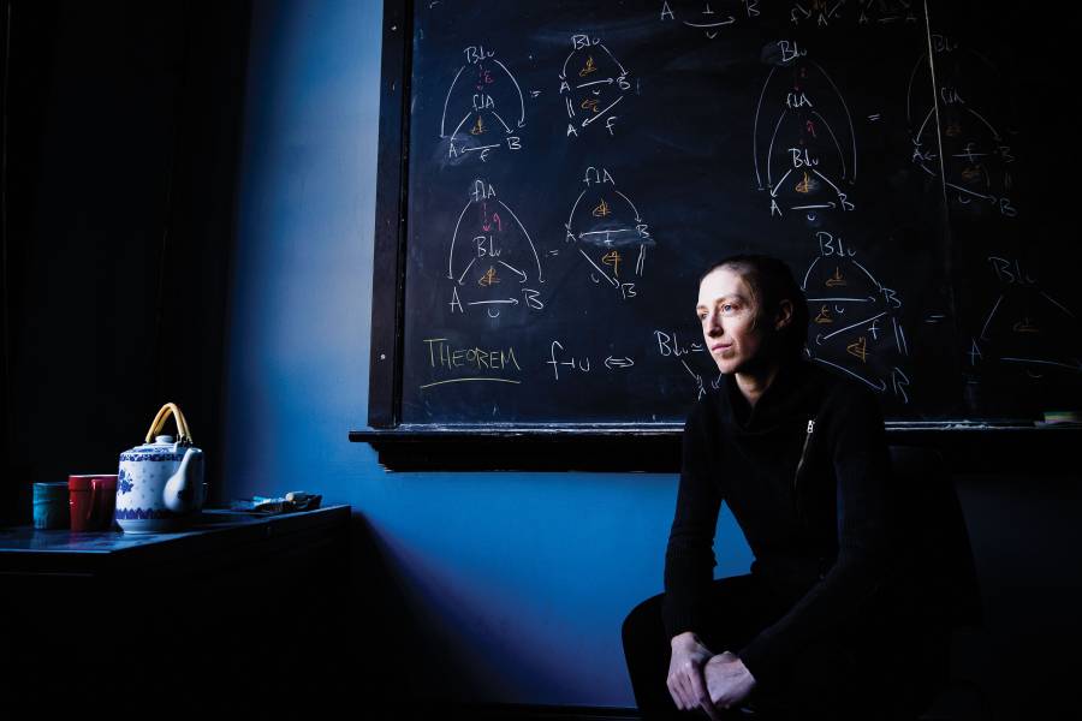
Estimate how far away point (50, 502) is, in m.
1.404
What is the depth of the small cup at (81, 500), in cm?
136.7
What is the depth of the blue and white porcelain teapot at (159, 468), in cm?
130.9
